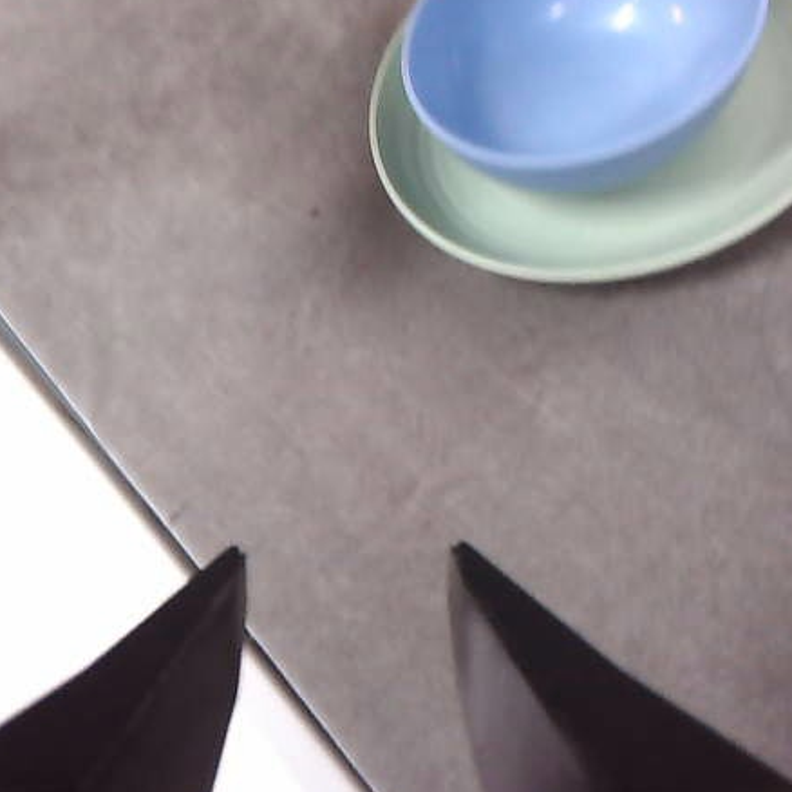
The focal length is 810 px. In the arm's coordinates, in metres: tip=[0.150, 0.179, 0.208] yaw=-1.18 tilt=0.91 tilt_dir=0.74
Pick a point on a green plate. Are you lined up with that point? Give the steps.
Green plate: at (789, 118)
Spot straight below the gripper: (562, 696)
Offset right in the picture ≈ 0.111 m
Offset up in the picture ≈ 0.206 m
Picture right, in the arm's axes = (cos(yaw), sin(yaw)) = (cos(-1.18), sin(-1.18)) = (0.381, -0.925)
Picture up, in the arm's axes = (-sin(yaw), cos(yaw)) = (0.925, 0.381)
Move = offset right · picture right + offset up · picture up = 0.111 · (0.381, -0.925) + 0.206 · (0.925, 0.381) = (0.233, -0.024) m
Target = tip + move = (0.150, 0.179) + (0.233, -0.024) = (0.383, 0.155) m
Distance to move = √(0.233² + (-0.024)²) = 0.234 m
Lined up (within 0.02 m)? 0.234 ≥ 0.02, so no
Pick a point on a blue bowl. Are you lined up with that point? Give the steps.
Blue bowl: at (568, 67)
Spot straight below the gripper: (562, 696)
Offset right in the picture ≈ 0.033 m
Offset up in the picture ≈ 0.261 m
Picture right, in the arm's axes = (cos(yaw), sin(yaw)) = (cos(-1.18), sin(-1.18)) = (0.381, -0.925)
Picture up, in the arm's axes = (-sin(yaw), cos(yaw)) = (0.925, 0.381)
Move = offset right · picture right + offset up · picture up = 0.033 · (0.381, -0.925) + 0.261 · (0.925, 0.381) = (0.254, 0.069) m
Target = tip + move = (0.150, 0.179) + (0.254, 0.069) = (0.404, 0.248) m
Distance to move = √(0.254² + 0.069²) = 0.263 m
Lined up (within 0.02 m)? 0.263 ≥ 0.02, so no
